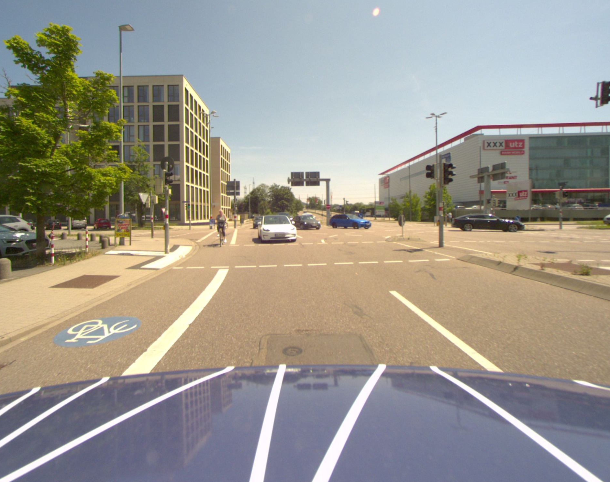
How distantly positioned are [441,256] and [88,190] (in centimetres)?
1277

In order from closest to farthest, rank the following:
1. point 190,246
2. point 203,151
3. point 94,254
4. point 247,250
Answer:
1. point 94,254
2. point 247,250
3. point 190,246
4. point 203,151

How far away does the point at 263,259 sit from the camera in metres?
10.5

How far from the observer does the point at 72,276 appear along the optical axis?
7.26m

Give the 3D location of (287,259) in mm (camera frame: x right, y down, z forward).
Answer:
(-646, 620, 10216)

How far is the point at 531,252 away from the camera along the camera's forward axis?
1166cm

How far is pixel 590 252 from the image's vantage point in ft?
39.3

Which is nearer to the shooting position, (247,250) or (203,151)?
(247,250)

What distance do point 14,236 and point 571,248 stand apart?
21.6m

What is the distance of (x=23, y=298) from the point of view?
5.43 meters

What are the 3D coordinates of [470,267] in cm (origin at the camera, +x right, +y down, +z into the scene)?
(430, 66, 822)

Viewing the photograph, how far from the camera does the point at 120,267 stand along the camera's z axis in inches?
340

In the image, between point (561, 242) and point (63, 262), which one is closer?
point (63, 262)

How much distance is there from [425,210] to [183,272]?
59.3 metres

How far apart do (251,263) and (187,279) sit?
8.85ft

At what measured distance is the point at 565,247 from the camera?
13540mm

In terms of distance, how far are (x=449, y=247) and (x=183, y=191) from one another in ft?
155

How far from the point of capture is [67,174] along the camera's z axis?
864 cm

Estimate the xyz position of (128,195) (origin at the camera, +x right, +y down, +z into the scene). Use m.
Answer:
(-23.86, -6.13, 37.49)

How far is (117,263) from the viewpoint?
30.5 ft

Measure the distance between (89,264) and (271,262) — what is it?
578 centimetres

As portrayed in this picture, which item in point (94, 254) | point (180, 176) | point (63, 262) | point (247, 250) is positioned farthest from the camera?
point (180, 176)

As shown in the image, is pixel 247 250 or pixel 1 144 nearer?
pixel 1 144
